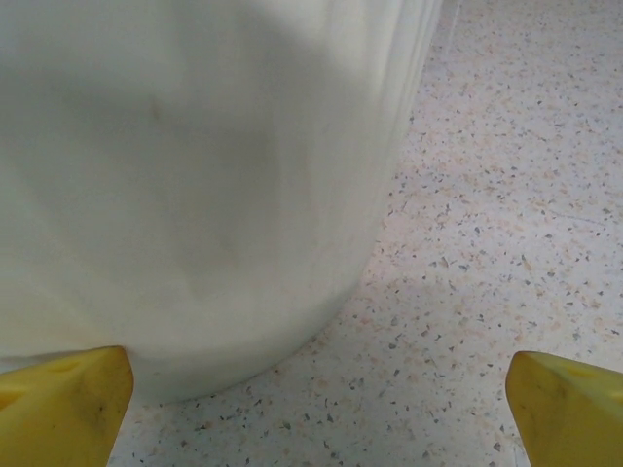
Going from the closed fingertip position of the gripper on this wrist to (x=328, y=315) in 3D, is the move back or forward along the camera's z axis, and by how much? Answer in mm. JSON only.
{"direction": "forward", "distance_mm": 74}

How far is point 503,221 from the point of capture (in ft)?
0.665

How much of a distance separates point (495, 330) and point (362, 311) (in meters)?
0.059

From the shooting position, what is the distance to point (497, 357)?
0.160 meters

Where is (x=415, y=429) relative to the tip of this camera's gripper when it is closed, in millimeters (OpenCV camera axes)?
(39, 42, 52)

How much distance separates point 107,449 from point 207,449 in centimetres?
6.9

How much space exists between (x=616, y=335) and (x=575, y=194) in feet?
0.274

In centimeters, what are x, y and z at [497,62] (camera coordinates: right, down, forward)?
(14.6, -13.4, 29.5)

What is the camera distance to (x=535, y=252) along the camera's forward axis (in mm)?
190

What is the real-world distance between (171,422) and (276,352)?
0.050 meters

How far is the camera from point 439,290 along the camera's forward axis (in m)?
0.180

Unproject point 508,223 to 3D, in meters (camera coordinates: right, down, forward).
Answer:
(0.106, -0.005, 0.202)

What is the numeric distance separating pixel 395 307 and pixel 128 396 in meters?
0.118

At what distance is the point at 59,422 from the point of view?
0.228 ft

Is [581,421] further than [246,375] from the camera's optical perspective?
No

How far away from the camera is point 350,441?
14.4 centimetres

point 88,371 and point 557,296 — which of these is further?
point 557,296

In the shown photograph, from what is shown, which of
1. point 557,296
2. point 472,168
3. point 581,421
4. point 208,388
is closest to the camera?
point 581,421

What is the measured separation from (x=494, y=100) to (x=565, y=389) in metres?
0.242

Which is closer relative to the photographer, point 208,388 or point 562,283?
point 208,388

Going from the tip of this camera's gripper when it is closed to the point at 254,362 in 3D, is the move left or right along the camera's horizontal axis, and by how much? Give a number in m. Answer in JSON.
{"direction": "left", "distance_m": 0.024}

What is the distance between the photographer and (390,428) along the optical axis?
146 mm

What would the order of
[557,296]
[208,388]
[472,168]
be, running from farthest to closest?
[472,168] → [557,296] → [208,388]

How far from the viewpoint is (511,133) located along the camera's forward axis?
0.802 feet

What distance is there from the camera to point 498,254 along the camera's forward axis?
19.1cm

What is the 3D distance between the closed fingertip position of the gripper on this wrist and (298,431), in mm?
69

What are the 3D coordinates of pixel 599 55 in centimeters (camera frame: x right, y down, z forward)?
(22.5, -13.9, 29.4)
